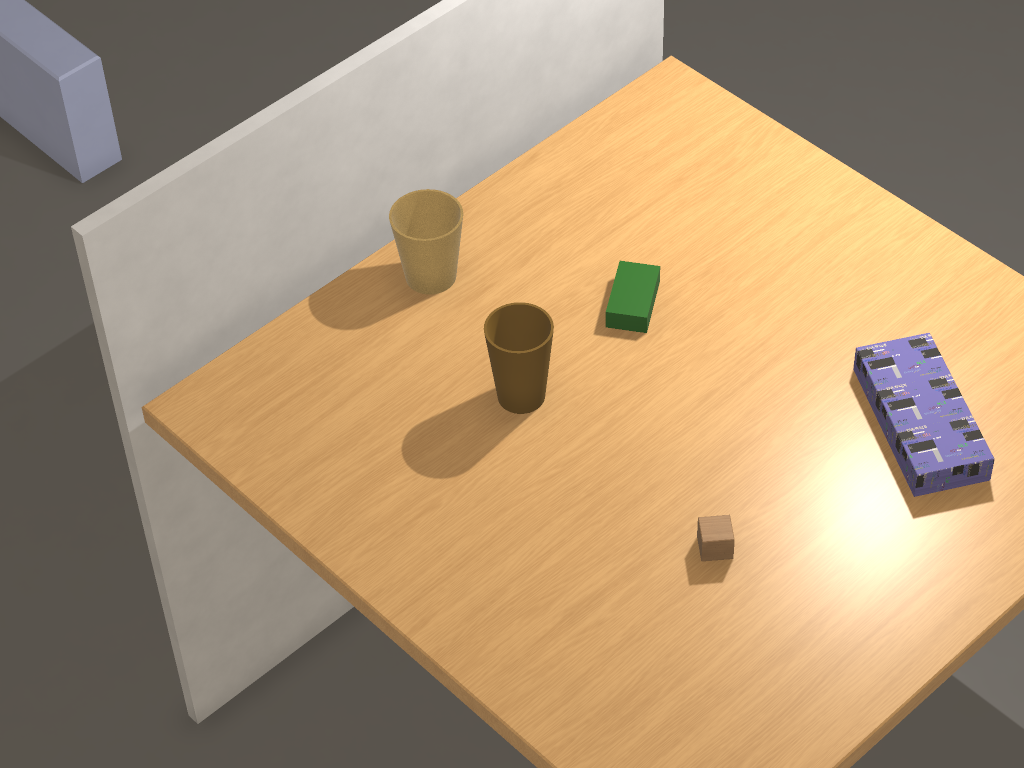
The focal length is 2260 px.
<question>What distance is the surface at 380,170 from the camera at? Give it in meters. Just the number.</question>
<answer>2.64</answer>
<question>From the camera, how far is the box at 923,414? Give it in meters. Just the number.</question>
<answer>2.43</answer>
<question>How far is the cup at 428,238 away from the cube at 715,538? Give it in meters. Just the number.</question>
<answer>0.55</answer>
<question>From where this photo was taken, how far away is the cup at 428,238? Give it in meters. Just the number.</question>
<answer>2.64</answer>
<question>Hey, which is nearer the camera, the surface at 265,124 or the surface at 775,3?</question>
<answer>surface at 265,124</answer>
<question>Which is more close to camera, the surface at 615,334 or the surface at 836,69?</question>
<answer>surface at 615,334</answer>
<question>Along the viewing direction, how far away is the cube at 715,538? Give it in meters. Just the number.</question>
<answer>2.33</answer>
